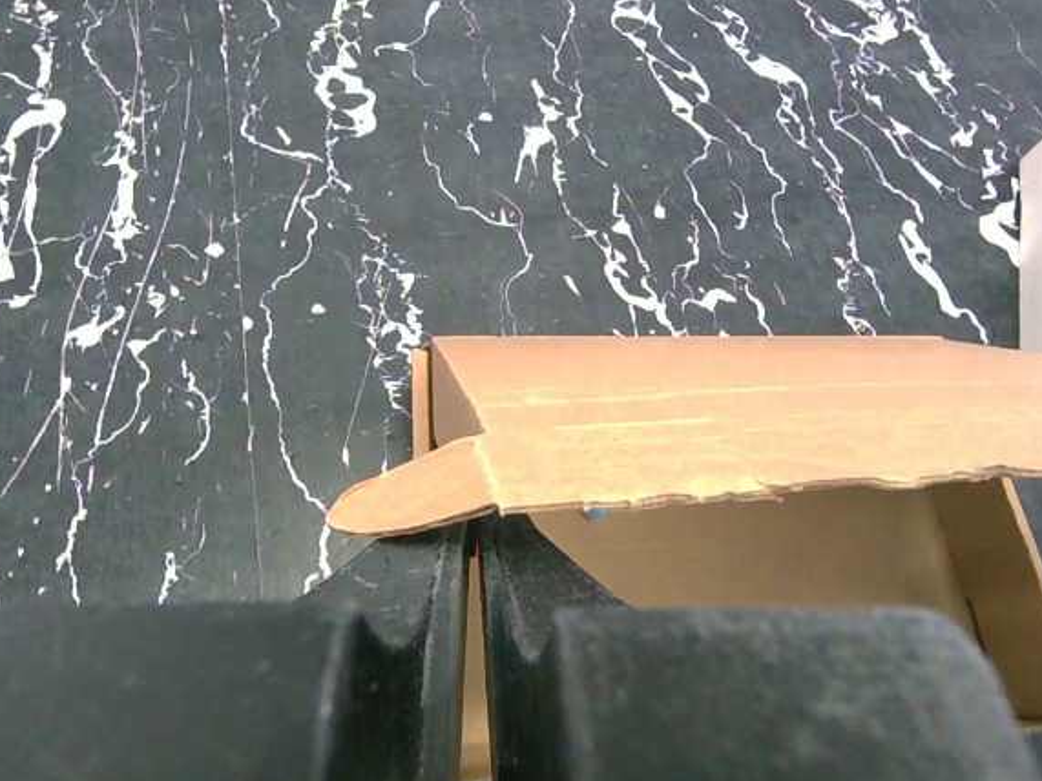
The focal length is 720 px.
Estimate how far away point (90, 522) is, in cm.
23.2
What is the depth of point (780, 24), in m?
0.38
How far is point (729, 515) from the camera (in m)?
0.26
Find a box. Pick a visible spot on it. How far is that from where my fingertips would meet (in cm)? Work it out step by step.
Where the fingertips would meet: at (474, 488), depth ≈ 14.9 cm
Box: at (774, 473), depth ≈ 11.0 cm
Forward = object depth − fingertip depth = 11.0 − 14.9 = -3.9 cm
Right of the fingertips ≈ 4.7 cm
Down from the fingertips ≈ -0.7 cm
Straight-line distance = √(forward² + right² + down²) = √((-3.9)² + 4.7² + (-0.7)²) = 6.1 cm
